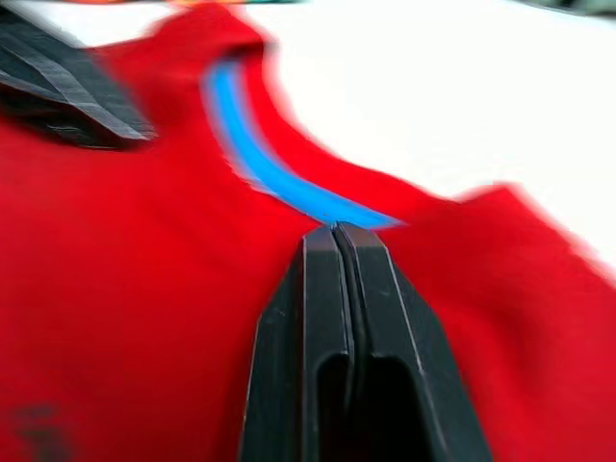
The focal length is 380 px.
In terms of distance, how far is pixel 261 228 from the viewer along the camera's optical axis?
108 millimetres

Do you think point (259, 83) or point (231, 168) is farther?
point (259, 83)

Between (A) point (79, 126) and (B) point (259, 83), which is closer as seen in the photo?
(A) point (79, 126)

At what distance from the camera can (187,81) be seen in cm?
15.7

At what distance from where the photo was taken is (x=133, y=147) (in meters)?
0.125

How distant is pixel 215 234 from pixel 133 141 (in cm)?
4.6

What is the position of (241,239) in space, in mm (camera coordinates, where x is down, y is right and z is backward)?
(3, -19, -105)

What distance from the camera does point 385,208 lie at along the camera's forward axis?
0.116m

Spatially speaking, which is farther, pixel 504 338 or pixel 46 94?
pixel 46 94

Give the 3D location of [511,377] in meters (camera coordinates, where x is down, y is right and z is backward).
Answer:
(0.028, 0.037, -0.069)

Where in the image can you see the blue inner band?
(280, 177)

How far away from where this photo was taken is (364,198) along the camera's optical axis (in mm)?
120

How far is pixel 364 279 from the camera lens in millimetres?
66

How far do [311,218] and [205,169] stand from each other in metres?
0.040

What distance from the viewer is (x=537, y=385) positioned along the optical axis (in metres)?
0.068

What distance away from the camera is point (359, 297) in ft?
0.207

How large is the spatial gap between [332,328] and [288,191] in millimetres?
69

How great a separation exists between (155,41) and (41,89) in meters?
0.084
